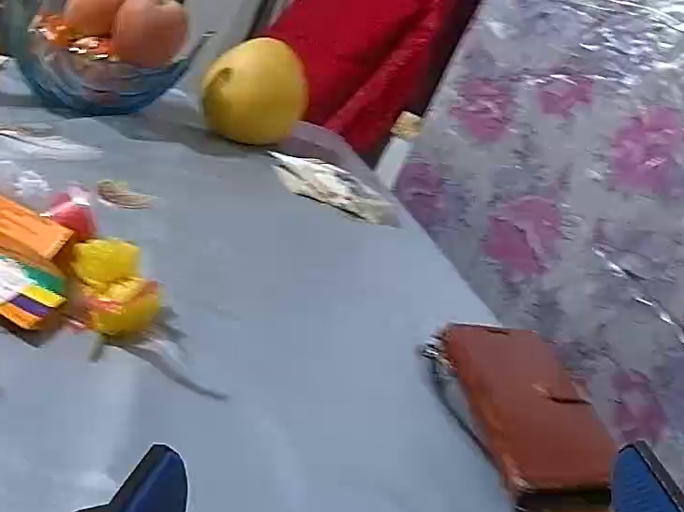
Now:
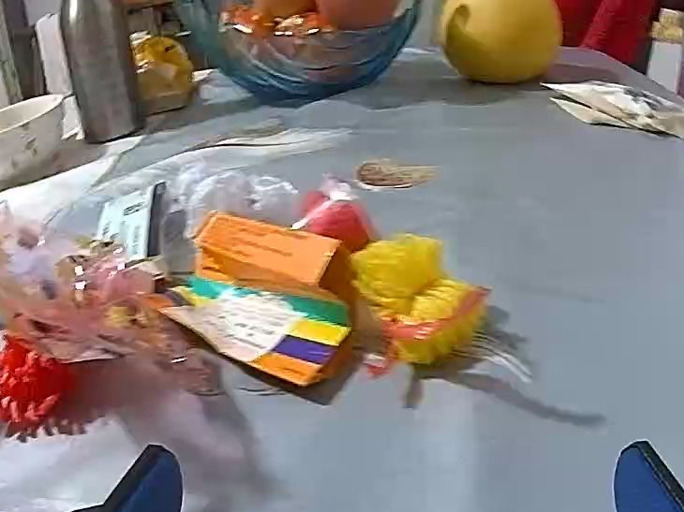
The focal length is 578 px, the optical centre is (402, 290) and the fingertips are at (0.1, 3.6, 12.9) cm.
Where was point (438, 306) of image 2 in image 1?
[125, 292]
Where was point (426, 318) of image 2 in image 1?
[116, 299]
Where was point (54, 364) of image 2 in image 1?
out of view
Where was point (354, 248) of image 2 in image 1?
[80, 239]
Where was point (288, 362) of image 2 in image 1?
[17, 311]
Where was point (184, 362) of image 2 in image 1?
out of view
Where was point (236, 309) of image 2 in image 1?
out of view
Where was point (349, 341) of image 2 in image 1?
[61, 307]
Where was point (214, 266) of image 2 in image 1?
out of view
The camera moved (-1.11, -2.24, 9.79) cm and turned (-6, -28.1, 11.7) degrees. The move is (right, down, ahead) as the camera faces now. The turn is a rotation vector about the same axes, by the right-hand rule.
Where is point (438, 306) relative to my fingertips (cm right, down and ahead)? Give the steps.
Same point in image 1: (125, 292)
Lens distortion: too large to triangulate
Depth ≈ 23.7 cm
Right of the camera = (x - centre x) · depth / focal length = (438 - 402) · 23.7 / 578 = 1.5 cm
Down from the camera = (y - centre y) · depth / focal length = (306 - 290) · 23.7 / 578 = 0.7 cm
Offset = (right, down, depth) - fingertips = (1.5, 0.7, 23.7) - (0.1, 3.6, 12.9) = (1.4, -2.9, 10.8) cm
Would the fingertips close on that exact spot? no
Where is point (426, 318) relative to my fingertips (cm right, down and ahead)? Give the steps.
Same point in image 1: (116, 299)
Lens distortion: too large to triangulate
Depth ≈ 23.3 cm
Right of the camera = (x - centre x) · depth / focal length = (426 - 402) · 23.3 / 578 = 1.0 cm
Down from the camera = (y - centre y) · depth / focal length = (318 - 290) · 23.3 / 578 = 1.1 cm
Offset = (right, down, depth) - fingertips = (1.0, 1.1, 23.3) - (0.1, 3.6, 12.9) = (0.9, -2.5, 10.4) cm
Would the fingertips close on that exact spot? no
